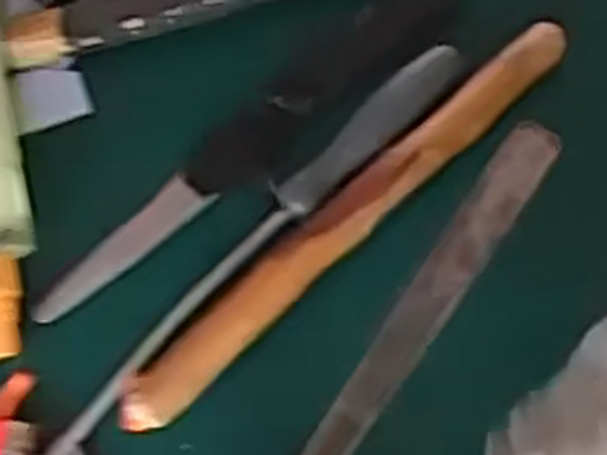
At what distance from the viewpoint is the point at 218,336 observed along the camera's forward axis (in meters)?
0.490

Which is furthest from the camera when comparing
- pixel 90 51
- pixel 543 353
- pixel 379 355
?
pixel 543 353

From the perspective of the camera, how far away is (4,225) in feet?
1.683

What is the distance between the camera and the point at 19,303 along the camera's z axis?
50.8 cm

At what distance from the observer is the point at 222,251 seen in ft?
1.725

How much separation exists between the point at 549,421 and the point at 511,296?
0.326 meters

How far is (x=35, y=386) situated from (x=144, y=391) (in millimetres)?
52

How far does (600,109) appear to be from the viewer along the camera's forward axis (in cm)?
58.4

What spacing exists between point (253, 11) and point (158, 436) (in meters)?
0.199

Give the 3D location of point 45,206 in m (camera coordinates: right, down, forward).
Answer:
(-0.114, -0.009, 0.527)

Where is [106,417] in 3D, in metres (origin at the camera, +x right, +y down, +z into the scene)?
(-0.081, 0.078, 0.493)

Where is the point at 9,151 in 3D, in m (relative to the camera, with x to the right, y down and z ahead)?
(-0.129, -0.034, 0.526)

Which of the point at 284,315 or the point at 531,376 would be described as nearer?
the point at 284,315

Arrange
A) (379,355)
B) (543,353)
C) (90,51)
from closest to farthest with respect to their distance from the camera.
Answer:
(379,355), (90,51), (543,353)

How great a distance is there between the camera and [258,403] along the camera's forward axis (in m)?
0.497

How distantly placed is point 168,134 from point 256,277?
0.084 metres

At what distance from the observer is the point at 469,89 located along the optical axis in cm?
51.3

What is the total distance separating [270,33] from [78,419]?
19.4cm

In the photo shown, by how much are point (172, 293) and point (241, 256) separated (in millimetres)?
39

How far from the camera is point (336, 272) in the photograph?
501 mm

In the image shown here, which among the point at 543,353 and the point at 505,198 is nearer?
the point at 505,198

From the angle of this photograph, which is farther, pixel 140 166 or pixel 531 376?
pixel 531 376

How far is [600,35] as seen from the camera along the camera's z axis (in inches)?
22.14
